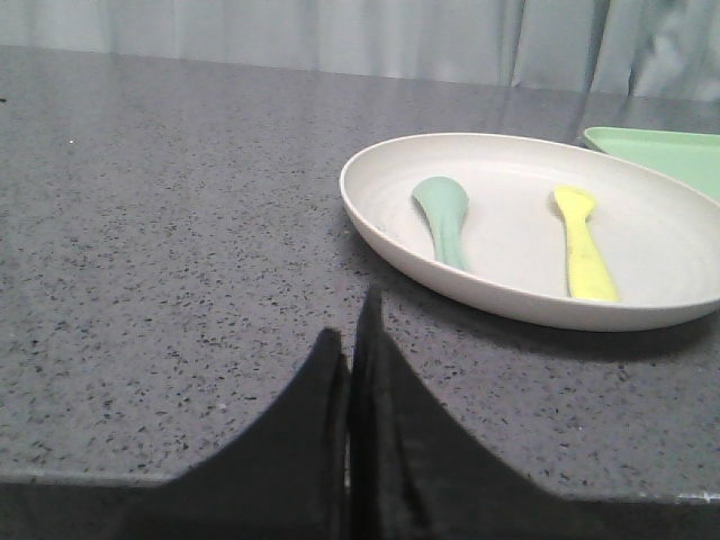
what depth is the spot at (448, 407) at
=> I'd say 20.2 centimetres.
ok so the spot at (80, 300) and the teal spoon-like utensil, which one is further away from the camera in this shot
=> Looks like the teal spoon-like utensil.
